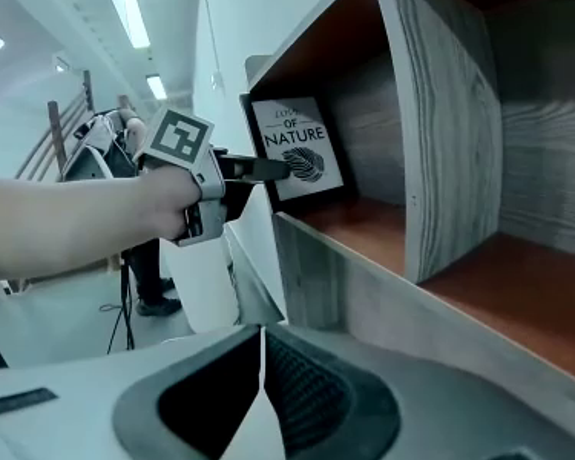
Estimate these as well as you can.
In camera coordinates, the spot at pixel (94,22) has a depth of 4.4 feet.
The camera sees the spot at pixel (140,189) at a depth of 0.7 feet.
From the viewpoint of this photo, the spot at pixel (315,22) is 0.5 feet away.
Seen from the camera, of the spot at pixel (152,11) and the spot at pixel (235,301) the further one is the spot at pixel (152,11).
